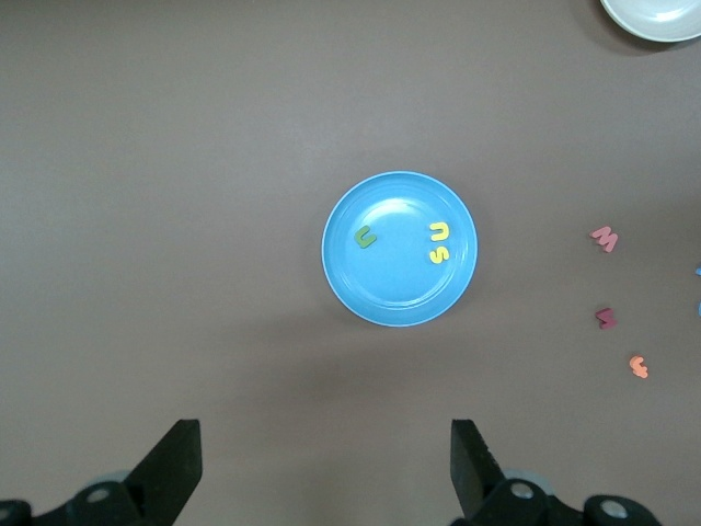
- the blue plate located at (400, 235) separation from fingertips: 41.0cm
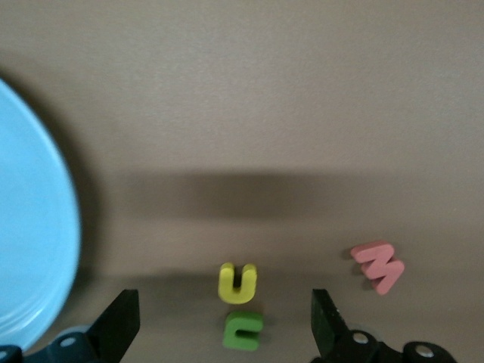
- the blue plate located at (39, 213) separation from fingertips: 11.9cm
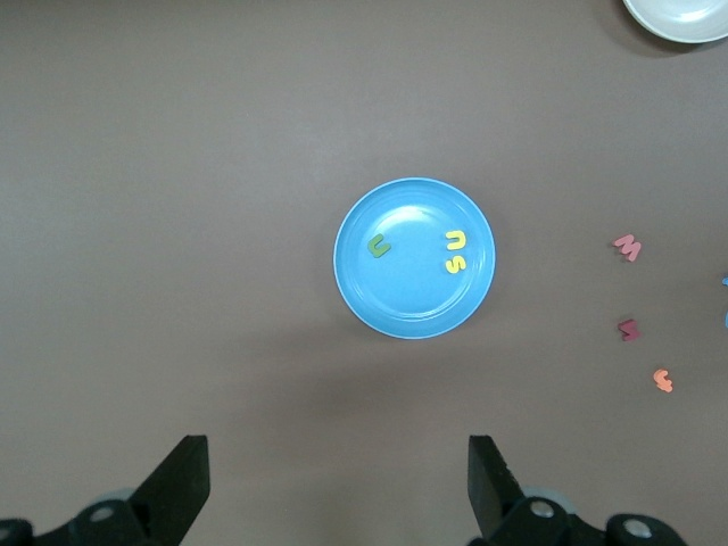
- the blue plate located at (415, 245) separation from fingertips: 41.0cm
